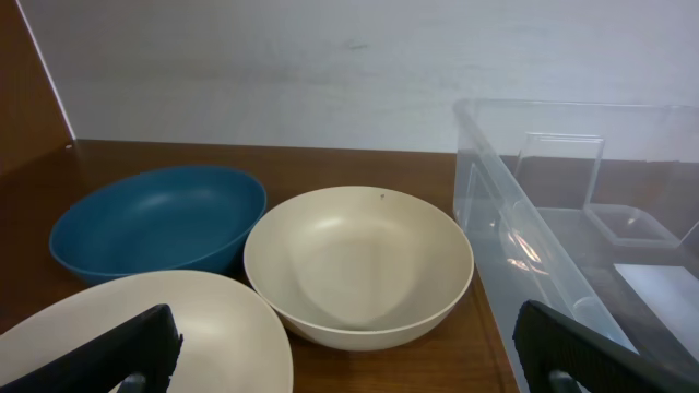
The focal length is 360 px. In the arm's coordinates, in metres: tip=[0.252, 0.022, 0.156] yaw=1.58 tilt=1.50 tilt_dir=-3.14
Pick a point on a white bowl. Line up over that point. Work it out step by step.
White bowl: at (357, 255)
Where the gripper would land: below the picture
Gap right in the picture: about 0.011 m
Gap up in the picture: about 0.226 m
Picture right, in the arm's axes = (cos(yaw), sin(yaw)) = (cos(1.58), sin(1.58)) = (-0.009, 1.000)
Picture up, in the arm's axes = (-sin(yaw), cos(yaw)) = (-1.000, -0.009)
Move = gap right * picture right + gap up * picture up = 0.011 * (-0.009, 1.000) + 0.226 * (-1.000, -0.009) = (-0.226, 0.009) m
Target = tip + move = (0.252, 0.022) + (-0.226, 0.009) = (0.026, 0.031) m
Length of the move = sqrt((-0.226)^2 + 0.009^2) = 0.226 m
Lined up to begin with (within 0.02 m)? 0.226 >= 0.02, so no
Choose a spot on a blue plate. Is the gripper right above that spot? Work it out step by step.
Blue plate: at (168, 219)
Where the gripper would land: below the picture
Gap right in the picture: about -0.215 m
Gap up in the picture: about 0.289 m
Picture right, in the arm's axes = (cos(yaw), sin(yaw)) = (cos(1.58), sin(1.58)) = (-0.009, 1.000)
Picture up, in the arm's axes = (-sin(yaw), cos(yaw)) = (-1.000, -0.009)
Move = gap right * picture right + gap up * picture up = -0.215 * (-0.009, 1.000) + 0.289 * (-1.000, -0.009) = (-0.287, -0.218) m
Target = tip + move = (0.252, 0.022) + (-0.287, -0.218) = (-0.035, -0.196) m
Length of the move = sqrt((-0.287)^2 + (-0.218)^2) = 0.360 m
Lined up (within 0.02 m)? 0.360 >= 0.02, so no
